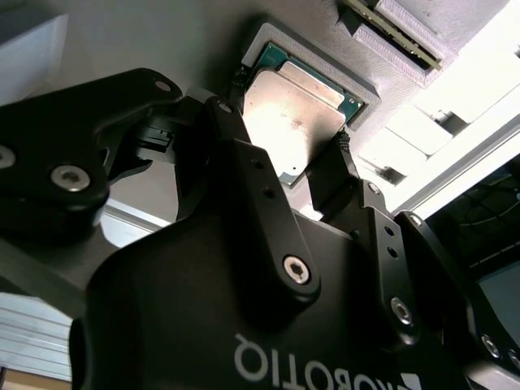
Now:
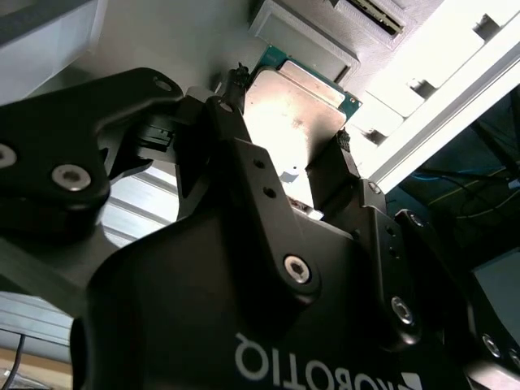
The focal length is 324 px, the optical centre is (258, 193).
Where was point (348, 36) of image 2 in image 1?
[365, 65]
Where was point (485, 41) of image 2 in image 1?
out of view
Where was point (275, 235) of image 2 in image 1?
on the gripper
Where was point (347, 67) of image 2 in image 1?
[363, 104]
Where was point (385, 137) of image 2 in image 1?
[403, 176]
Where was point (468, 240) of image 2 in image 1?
[471, 247]
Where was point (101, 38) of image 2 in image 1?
[61, 64]
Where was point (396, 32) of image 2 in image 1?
[430, 66]
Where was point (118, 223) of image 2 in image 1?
hidden
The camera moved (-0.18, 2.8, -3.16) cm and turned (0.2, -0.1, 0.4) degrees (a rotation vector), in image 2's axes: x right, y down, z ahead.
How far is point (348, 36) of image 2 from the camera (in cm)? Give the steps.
Match in image 1: (365, 65)
Lens distortion: small
With the camera's turn undone = (365, 65) rotated by (-0.2, 0.1, -0.4) degrees = (365, 65)
Shift in y = 65 - 36 = 29 px
Pixels from centre = 65 - 193 = -128 px
Depth = (focal length * move down - pixels from centre * move ahead) / shift = (324 * 2.8 - (-128) * (-3.16)) / 29 = (907.2 - 404.48) / 29 = 502.72 / 29 = 17.3 cm
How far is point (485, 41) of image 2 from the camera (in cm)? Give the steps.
Match in image 1: out of view, so can't triangulate
Depth: about 17.3 cm
